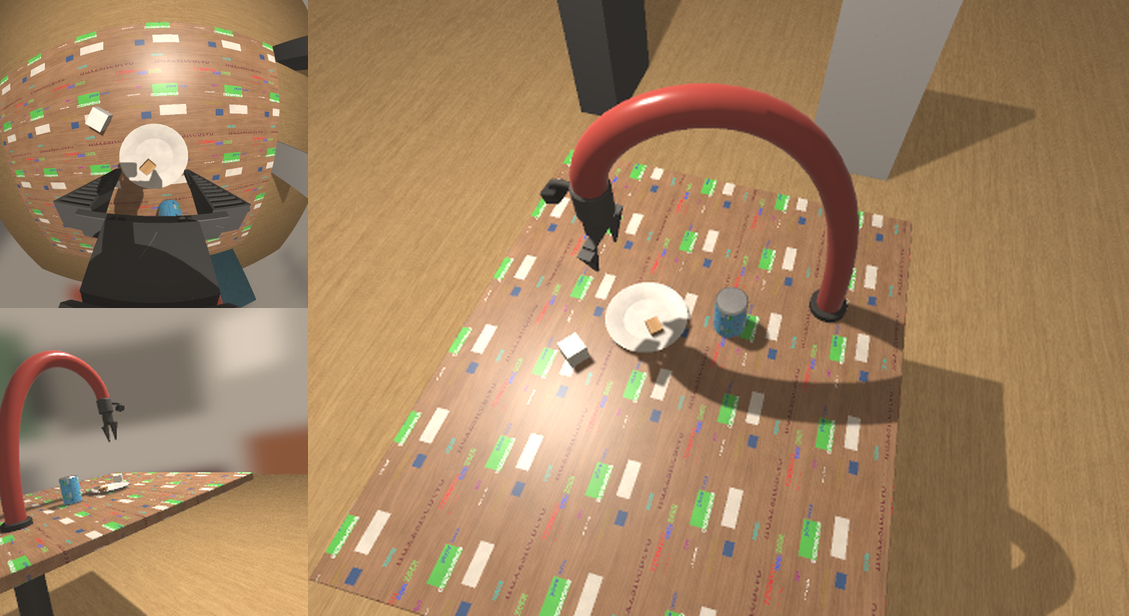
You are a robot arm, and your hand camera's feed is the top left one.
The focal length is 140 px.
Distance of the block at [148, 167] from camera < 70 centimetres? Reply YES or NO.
YES
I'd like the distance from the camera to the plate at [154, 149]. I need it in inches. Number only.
15.1
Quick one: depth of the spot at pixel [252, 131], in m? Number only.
0.380
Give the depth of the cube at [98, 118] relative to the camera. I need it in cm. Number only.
30.7
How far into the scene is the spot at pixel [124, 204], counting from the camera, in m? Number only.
0.444
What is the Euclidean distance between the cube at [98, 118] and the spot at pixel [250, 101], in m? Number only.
0.456
